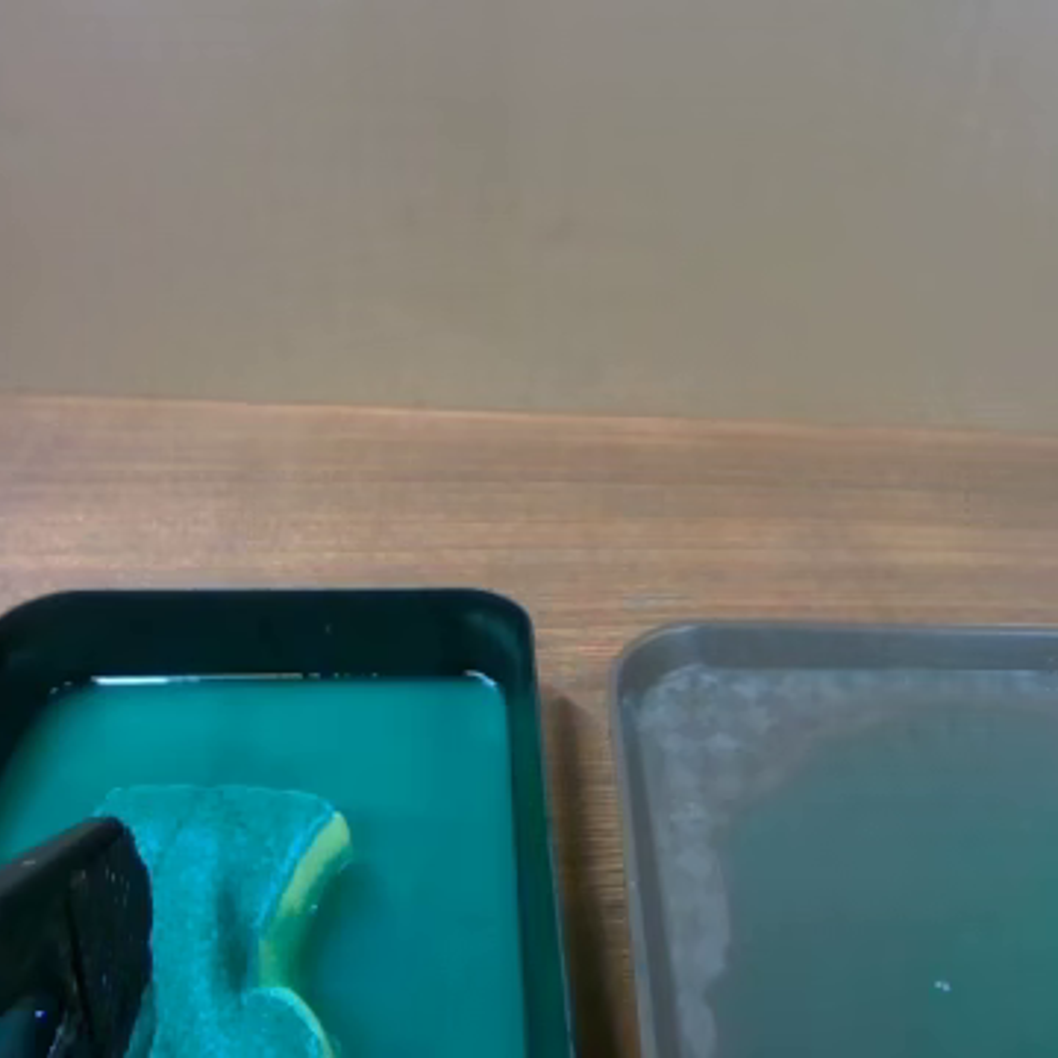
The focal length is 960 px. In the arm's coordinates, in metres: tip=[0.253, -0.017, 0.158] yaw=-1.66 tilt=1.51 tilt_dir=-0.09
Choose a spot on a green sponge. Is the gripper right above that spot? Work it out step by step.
Green sponge: at (242, 841)
Going straight down, the gripper lands: below the image
Error right in the image ≈ -0.093 m
Error up in the image ≈ 0.119 m
Image right, in the arm's axes = (cos(yaw), sin(yaw)) = (cos(-1.66), sin(-1.66)) = (-0.089, -0.996)
Image up, in the arm's axes = (-sin(yaw), cos(yaw)) = (0.996, -0.089)
Move = error right × image right + error up × image up = -0.093 × (-0.089, -0.996) + 0.119 × (0.996, -0.089) = (0.127, 0.082) m
Target = tip + move = (0.253, -0.017) + (0.127, 0.082) = (0.380, 0.065) m
Distance to move = √(0.127² + 0.082²) = 0.151 m
Lined up (within 0.02 m)? 0.151 ≥ 0.02, so no
